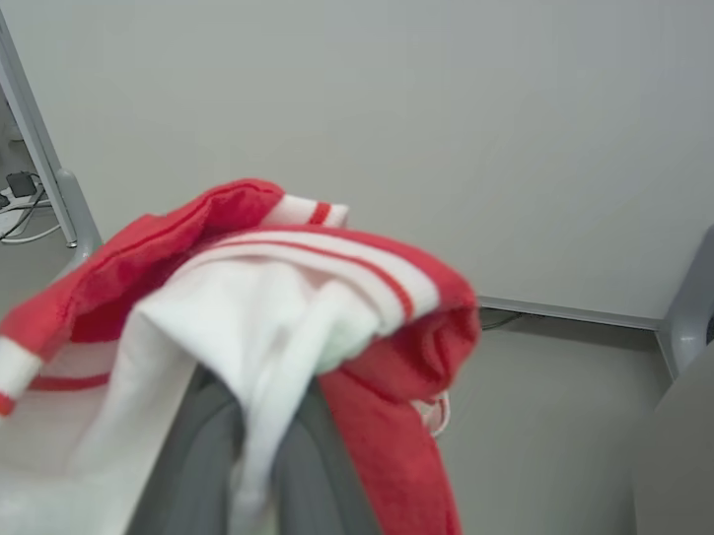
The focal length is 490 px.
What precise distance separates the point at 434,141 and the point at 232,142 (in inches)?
10.85

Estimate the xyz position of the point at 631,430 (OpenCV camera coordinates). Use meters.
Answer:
(0.345, 0.208, 0.673)

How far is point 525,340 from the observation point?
803 millimetres

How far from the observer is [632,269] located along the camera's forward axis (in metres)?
0.683

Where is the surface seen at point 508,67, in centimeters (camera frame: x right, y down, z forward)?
(15.8, -21.4, 56.5)

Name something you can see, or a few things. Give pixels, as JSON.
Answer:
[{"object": "fabric", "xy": [271, 278]}]

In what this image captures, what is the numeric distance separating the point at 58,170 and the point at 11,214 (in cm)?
48.2

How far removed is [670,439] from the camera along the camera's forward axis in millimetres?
445

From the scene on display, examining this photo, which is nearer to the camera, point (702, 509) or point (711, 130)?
point (702, 509)

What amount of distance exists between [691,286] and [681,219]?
4.01 inches

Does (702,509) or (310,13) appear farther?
(310,13)

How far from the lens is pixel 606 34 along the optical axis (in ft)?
1.745

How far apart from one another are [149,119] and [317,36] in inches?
11.19

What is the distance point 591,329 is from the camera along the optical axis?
2.691 ft

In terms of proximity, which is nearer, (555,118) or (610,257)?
(555,118)

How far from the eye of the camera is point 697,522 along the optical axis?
0.361 m

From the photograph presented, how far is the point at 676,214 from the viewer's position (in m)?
0.629

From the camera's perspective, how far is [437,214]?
689 millimetres
